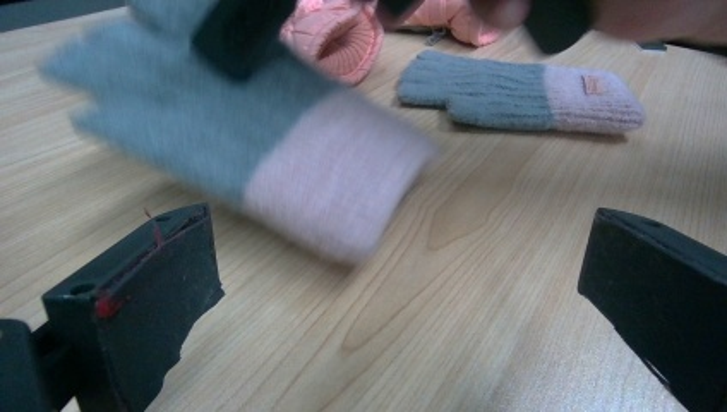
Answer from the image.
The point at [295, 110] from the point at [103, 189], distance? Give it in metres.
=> 0.117 metres.
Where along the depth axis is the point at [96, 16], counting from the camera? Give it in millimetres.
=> 407 millimetres.
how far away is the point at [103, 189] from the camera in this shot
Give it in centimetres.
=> 19.1 centimetres.
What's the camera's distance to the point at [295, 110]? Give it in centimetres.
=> 15.5 centimetres.
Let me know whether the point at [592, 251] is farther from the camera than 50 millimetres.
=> Yes.
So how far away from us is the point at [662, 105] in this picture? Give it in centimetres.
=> 26.6 centimetres.
